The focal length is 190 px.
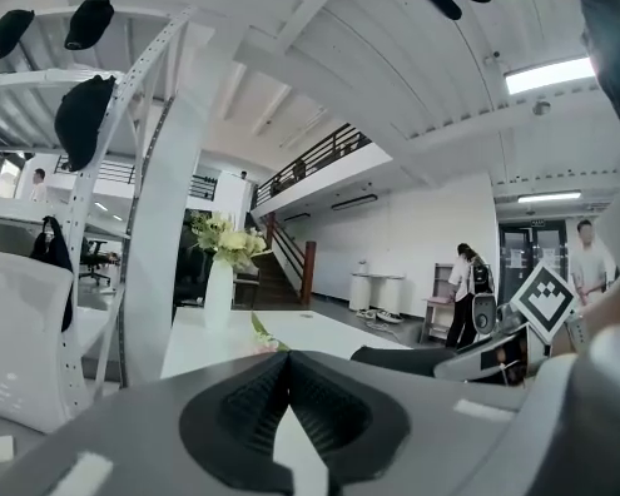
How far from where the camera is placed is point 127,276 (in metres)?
0.62

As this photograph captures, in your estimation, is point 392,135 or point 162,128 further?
point 392,135

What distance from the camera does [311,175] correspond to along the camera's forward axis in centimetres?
417.3

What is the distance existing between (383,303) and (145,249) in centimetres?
368.0

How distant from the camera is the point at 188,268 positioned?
4.652 ft

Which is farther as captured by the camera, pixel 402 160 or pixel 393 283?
pixel 393 283

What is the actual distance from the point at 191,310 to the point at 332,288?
430.1 cm

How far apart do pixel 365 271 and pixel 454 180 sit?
2.47 metres

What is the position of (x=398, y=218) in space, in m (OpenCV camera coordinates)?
(1.795, -0.605, 3.676)

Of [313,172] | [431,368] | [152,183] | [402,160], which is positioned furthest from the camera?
[313,172]

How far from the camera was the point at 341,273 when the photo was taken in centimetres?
455.5

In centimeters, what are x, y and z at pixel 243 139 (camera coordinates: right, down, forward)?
(-200.7, -343.6, 530.1)

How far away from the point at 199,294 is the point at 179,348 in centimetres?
121.7

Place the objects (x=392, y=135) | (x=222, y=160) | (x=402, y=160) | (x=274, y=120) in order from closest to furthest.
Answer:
1. (x=392, y=135)
2. (x=402, y=160)
3. (x=274, y=120)
4. (x=222, y=160)

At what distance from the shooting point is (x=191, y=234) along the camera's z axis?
4.891 feet

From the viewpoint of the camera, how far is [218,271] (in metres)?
0.47

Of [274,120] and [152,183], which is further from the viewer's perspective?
[274,120]

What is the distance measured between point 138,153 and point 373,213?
416.6 cm

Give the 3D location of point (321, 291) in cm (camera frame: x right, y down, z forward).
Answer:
(30.8, 114.7, 493.6)

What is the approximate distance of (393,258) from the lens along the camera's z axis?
363.0 cm

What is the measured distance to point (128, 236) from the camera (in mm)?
626

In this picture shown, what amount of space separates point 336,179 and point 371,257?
1774 mm

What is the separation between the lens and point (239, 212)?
9.779 feet
